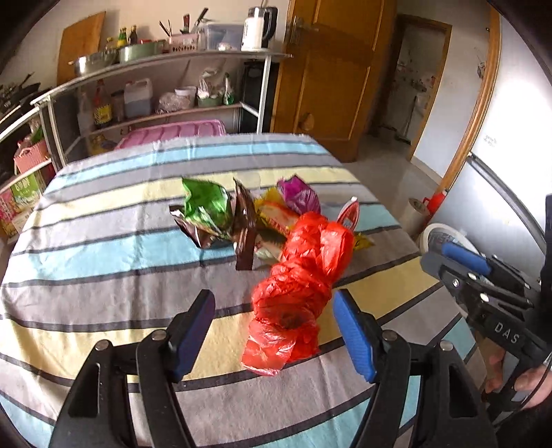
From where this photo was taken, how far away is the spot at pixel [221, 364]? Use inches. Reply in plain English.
It's 5.0 inches away.
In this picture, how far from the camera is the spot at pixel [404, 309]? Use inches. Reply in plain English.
Approximately 6.8 inches.
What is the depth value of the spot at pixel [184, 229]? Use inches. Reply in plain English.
It's roughly 7.6 inches from the lens.
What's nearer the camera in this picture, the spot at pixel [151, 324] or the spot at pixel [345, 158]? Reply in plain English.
Looks like the spot at pixel [151, 324].
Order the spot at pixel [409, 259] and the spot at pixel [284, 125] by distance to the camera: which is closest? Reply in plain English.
Pretty sure it's the spot at pixel [409, 259].
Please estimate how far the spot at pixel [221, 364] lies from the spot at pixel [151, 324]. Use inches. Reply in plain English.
About 2.5 inches.
